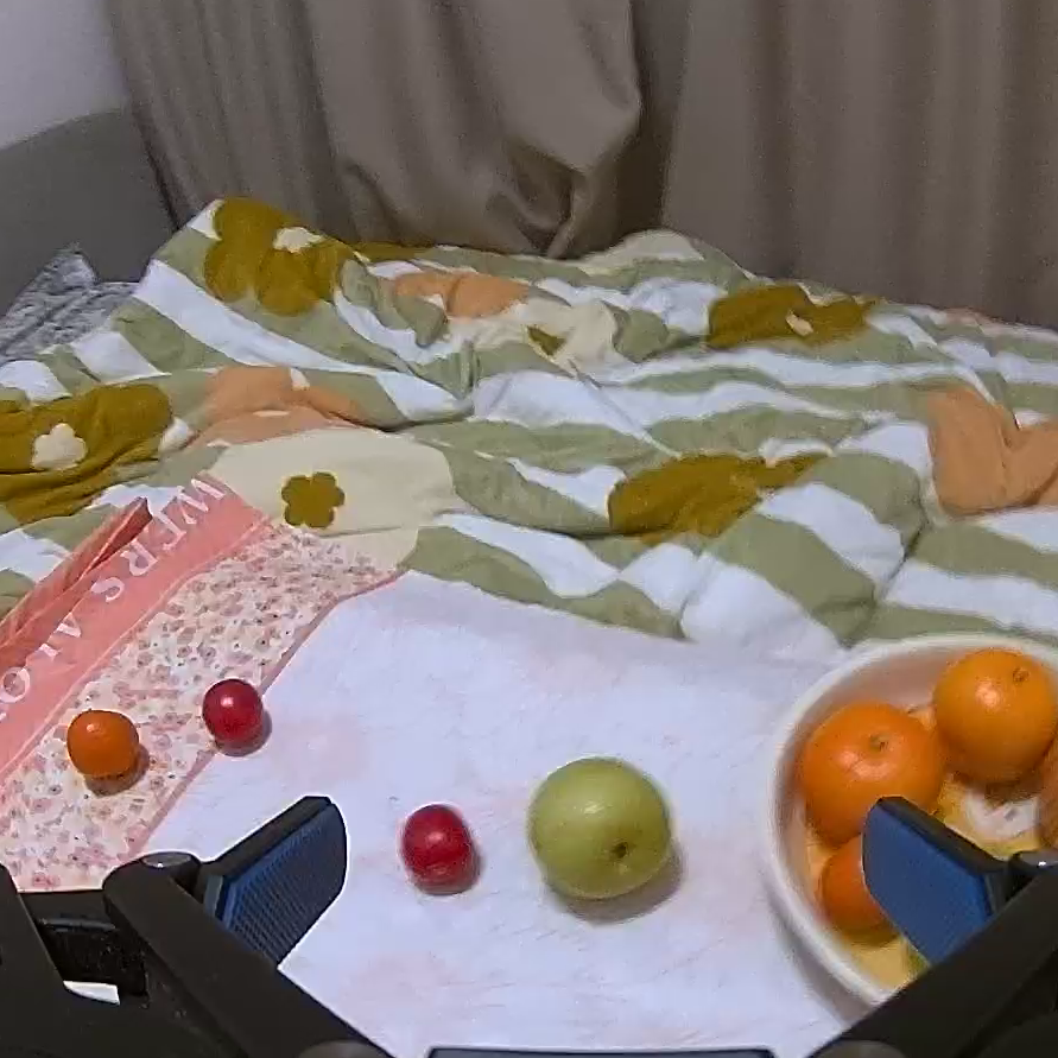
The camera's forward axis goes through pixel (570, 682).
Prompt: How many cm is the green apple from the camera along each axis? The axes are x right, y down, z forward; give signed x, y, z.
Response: (0.2, 8.2, 31.3)

